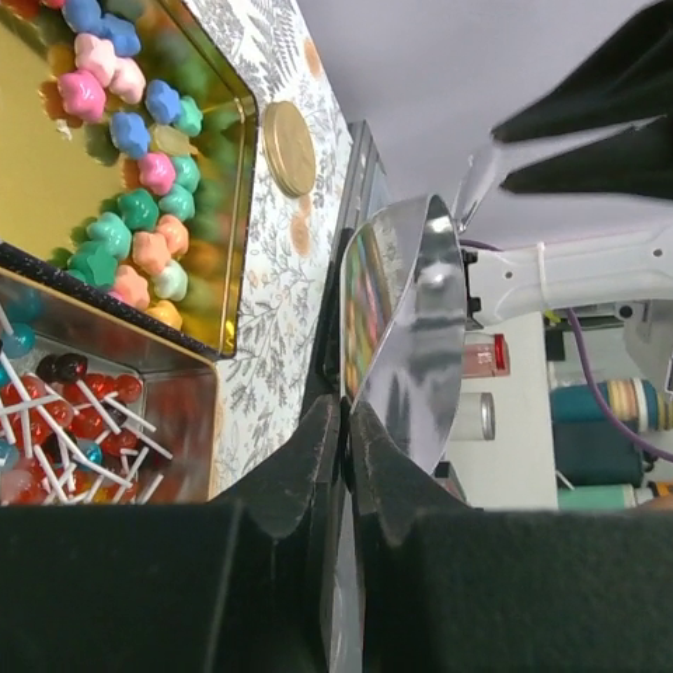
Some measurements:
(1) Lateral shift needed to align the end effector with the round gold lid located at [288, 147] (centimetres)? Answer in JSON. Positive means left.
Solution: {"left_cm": 5.5}
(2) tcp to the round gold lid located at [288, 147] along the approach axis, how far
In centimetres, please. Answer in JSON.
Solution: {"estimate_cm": 35.7}
